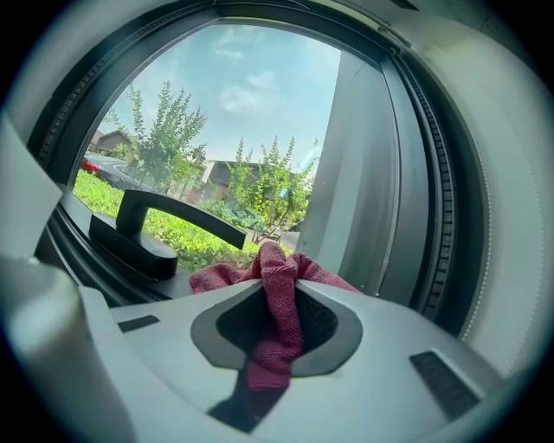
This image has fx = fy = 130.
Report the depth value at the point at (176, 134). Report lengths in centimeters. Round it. 202 cm
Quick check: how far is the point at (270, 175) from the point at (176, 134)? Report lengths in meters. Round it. 2.23 m
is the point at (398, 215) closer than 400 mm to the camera Yes
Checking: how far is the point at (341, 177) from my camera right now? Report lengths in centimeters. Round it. 56 cm
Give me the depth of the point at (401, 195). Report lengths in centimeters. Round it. 17 cm
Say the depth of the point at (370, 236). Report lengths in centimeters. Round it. 22 cm
